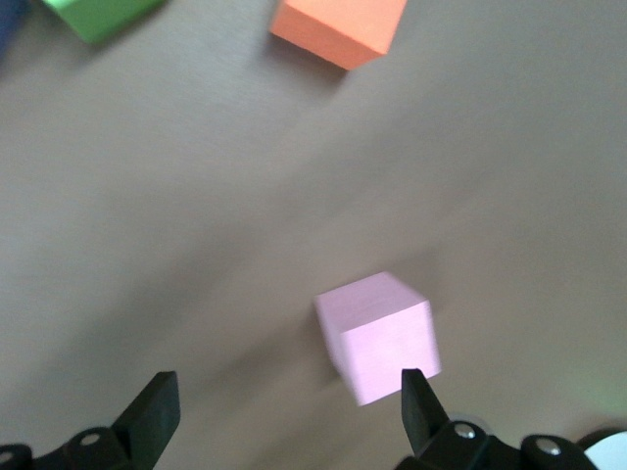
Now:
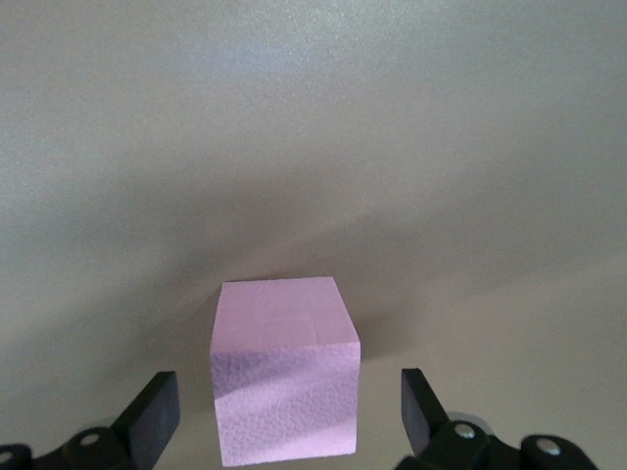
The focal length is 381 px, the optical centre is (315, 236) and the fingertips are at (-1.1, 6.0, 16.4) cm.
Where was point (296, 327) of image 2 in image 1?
[384, 304]
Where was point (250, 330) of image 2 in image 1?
[357, 315]
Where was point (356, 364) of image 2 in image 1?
[429, 315]
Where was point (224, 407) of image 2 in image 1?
[358, 366]
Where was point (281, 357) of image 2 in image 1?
[385, 323]
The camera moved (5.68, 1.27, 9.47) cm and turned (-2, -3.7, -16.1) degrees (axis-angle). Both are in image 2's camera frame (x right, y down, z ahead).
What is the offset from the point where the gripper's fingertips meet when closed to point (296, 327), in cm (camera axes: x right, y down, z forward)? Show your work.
In image 1: (384, 304)
Lens distortion: small
Corrected for the turn = (384, 304) rotated by (2, 3.7, 16.1) degrees = (389, 311)
Disparity in x = 389 - 296 = 93 px
Pixels from centre = 389 - 315 = 74 px
Depth = (focal length * move right - pixels from centre * move ahead) / disparity = (381 * 5.68 - 74 * 9.47) / 93 = (2164.08 - 700.78) / 93 = 1463.3 / 93 = 15.7 cm
Right of the camera = (x - centre x) * depth / focal length = (296 - 315) * 15.7 / 381 = -0.8 cm
Down from the camera = (y - centre y) * depth / focal length = (327 - 236) * 15.7 / 381 = 3.7 cm
Offset = (right, down, depth) - fingertips = (-0.8, 3.7, 15.7) - (-1.1, 6.0, 16.4) = (0.3, -2.3, -0.7) cm
Between the fingers? no
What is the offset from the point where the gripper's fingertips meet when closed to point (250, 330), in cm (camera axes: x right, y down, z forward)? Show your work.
In image 1: (357, 315)
Lens distortion: small
Corrected for the turn = (357, 315) rotated by (2, 3.7, 16.1) degrees = (360, 314)
Disparity in x = 360 - 250 = 110 px
Pixels from centre = 360 - 315 = 45 px
Depth = (focal length * move right - pixels from centre * move ahead) / disparity = (381 * 5.68 - 45 * 9.47) / 110 = (2164.08 - 426.15) / 110 = 1737.93 / 110 = 15.8 cm
Right of the camera = (x - centre x) * depth / focal length = (250 - 315) * 15.8 / 381 = -2.7 cm
Down from the camera = (y - centre y) * depth / focal length = (330 - 236) * 15.8 / 381 = 3.9 cm
Offset = (right, down, depth) - fingertips = (-2.7, 3.9, 15.8) - (-1.1, 6.0, 16.4) = (-1.6, -2.1, -0.6) cm
Between the fingers? no
